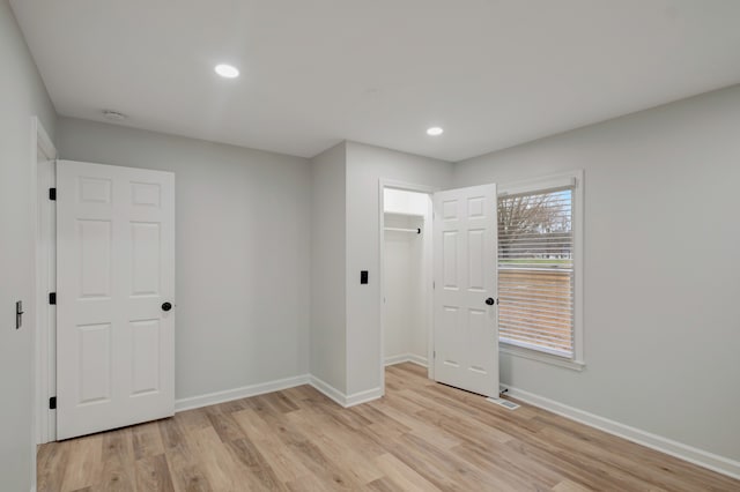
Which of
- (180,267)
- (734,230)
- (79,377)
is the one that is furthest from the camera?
(180,267)

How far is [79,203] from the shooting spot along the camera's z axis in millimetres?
2928

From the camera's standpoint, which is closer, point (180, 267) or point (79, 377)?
point (79, 377)

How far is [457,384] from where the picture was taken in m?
3.97

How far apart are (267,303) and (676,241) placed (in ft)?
12.0

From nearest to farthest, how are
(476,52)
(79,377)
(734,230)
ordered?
(476,52) → (734,230) → (79,377)

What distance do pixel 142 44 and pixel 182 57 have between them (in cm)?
20

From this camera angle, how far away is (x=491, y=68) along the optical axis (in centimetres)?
225

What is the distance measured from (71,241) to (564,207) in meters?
4.24

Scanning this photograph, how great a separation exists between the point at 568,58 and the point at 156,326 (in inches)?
145

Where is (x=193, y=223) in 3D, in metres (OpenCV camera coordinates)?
(-1.72, -0.22, 3.55)

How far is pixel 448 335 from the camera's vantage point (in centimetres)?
408

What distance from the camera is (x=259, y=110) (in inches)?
113

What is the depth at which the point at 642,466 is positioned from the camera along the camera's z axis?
8.23ft

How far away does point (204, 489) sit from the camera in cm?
227

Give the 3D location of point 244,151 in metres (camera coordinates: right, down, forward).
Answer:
(-1.32, -0.99, 3.84)

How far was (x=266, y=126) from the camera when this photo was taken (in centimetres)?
322

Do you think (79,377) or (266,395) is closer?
(79,377)

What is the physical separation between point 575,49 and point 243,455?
3.40m

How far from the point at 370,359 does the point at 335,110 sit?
2.39 meters

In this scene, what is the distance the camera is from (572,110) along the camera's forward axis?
2873 mm

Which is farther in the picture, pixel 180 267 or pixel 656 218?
pixel 180 267

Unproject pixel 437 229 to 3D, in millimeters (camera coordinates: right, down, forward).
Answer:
(784, -194, 4219)
